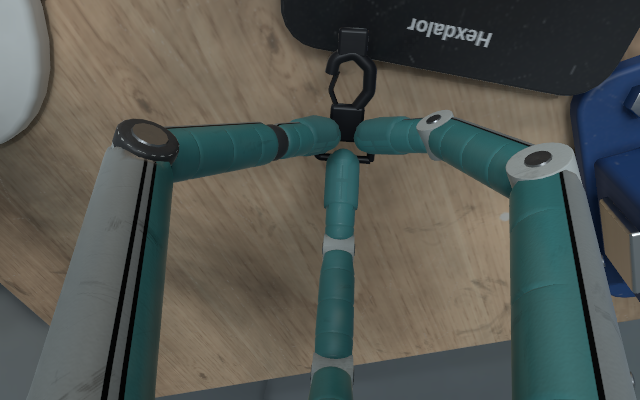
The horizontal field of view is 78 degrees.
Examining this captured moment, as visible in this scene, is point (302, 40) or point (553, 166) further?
point (302, 40)

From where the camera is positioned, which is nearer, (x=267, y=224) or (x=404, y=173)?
(x=404, y=173)

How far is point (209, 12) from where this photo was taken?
8.64 inches

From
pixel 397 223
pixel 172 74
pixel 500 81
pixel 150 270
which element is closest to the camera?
pixel 150 270

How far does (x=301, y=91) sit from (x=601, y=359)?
8.31 inches

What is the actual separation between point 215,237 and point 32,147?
0.476 ft

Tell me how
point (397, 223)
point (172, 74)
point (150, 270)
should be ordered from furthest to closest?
point (397, 223) > point (172, 74) > point (150, 270)

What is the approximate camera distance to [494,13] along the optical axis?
18.7 centimetres

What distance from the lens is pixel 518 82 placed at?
0.203 metres

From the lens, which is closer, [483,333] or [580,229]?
[580,229]

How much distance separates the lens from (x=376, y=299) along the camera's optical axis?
0.328 meters

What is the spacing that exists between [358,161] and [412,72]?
82mm

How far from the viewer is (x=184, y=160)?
9.9 centimetres

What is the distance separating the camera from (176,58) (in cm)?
23.6

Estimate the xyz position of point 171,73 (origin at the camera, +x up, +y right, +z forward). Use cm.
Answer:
(7.8, -9.1, 24.2)

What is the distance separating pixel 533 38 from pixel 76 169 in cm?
30.6

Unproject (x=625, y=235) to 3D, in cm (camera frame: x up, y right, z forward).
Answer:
(-1.8, 15.4, 19.8)

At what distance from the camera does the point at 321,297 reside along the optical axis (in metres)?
0.151

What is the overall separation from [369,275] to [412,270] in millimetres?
34

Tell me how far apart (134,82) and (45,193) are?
13.4cm

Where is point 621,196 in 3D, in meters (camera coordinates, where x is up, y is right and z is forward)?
(0.002, 0.154, 0.201)

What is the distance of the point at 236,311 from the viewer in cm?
35.9

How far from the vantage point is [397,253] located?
0.978 feet
